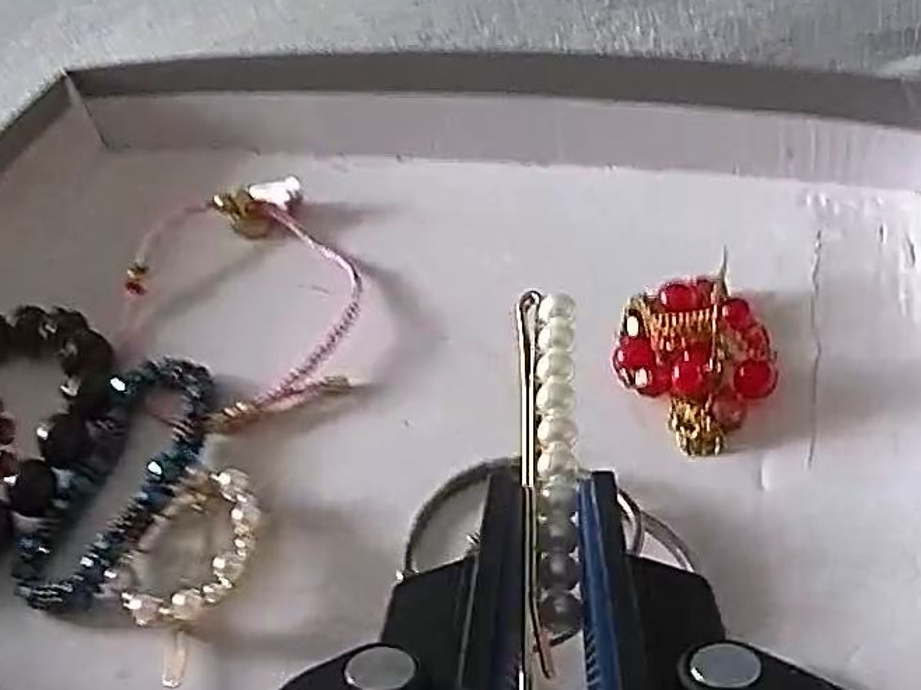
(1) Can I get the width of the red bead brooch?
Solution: 3.4 cm
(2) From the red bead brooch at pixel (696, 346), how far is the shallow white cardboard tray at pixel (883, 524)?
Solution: 5.4 cm
